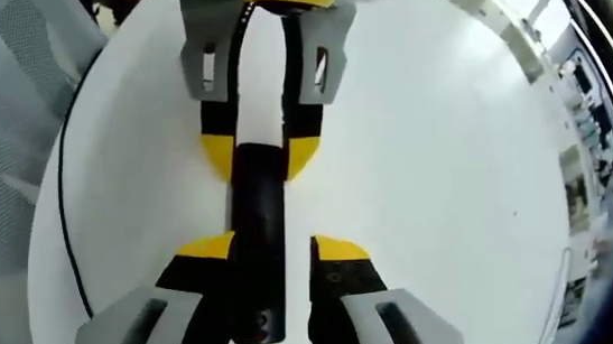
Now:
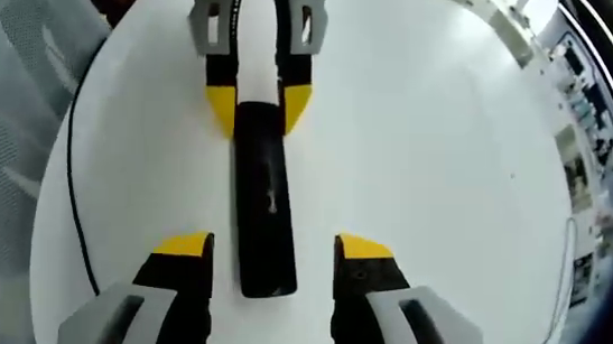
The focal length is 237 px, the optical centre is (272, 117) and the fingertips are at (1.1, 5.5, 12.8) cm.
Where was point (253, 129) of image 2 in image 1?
[252, 176]
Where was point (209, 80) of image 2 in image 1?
[204, 127]
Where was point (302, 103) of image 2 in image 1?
[308, 153]
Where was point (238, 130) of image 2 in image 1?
[235, 175]
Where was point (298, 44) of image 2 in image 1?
[309, 90]
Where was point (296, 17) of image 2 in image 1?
[309, 59]
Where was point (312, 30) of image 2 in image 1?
[326, 74]
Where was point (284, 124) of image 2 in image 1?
[286, 172]
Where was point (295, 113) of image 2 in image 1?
[299, 163]
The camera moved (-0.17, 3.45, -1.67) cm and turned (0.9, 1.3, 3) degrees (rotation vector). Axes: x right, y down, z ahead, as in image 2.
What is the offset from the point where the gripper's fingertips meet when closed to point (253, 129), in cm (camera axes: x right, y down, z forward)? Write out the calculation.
Same point in image 1: (252, 176)
Lens distortion: small
Corrected for the turn = (252, 176) rotated by (-0.9, -1.3, -3) degrees = (250, 181)
Shift in y = 181 - 129 = 52 px
Pixels from centre = 181 - 117 = 64 px
Depth = (focal length × move down - pixels from centre × move ahead) / shift = (237 × 3.45 - 64 × (-1.67)) / 52 = (817.65 - (-106.88)) / 52 = 924.53 / 52 = 17.8 cm
Right of the camera = (x - centre x) × depth / focal length = (253 - 272) × 17.8 / 237 = -1.4 cm
Down from the camera = (y - centre y) × depth / focal length = (129 - 117) × 17.8 / 237 = 0.9 cm
From the fingertips = (right, down, depth) - fingertips = (-1.4, 0.9, 17.8) - (1.1, 5.5, 12.8) = (-2.5, -4.6, 5.0) cm
Is that point where the fingertips would close? no
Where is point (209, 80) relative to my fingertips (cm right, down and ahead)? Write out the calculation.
Same point in image 1: (204, 127)
Lens distortion: small
Corrected for the turn = (204, 127) rotated by (-0.9, -1.3, -3) degrees = (199, 135)
Shift in y = 135 - 80 = 55 px
Pixels from centre = 135 - 117 = 18 px
Depth = (focal length × move down - pixels from centre × move ahead) / shift = (237 × 3.45 - 18 × (-1.67)) / 55 = (817.65 - (-30.06)) / 55 = 847.71 / 55 = 15.4 cm
Right of the camera = (x - centre x) × depth / focal length = (209 - 272) × 15.4 / 237 = -4.1 cm
Down from the camera = (y - centre y) × depth / focal length = (80 - 117) × 15.4 / 237 = -2.4 cm
From the fingertips = (right, down, depth) - fingertips = (-4.1, -2.4, 15.4) - (1.1, 5.5, 12.8) = (-5.2, -7.9, 2.6) cm
Is that point where the fingertips would close? no
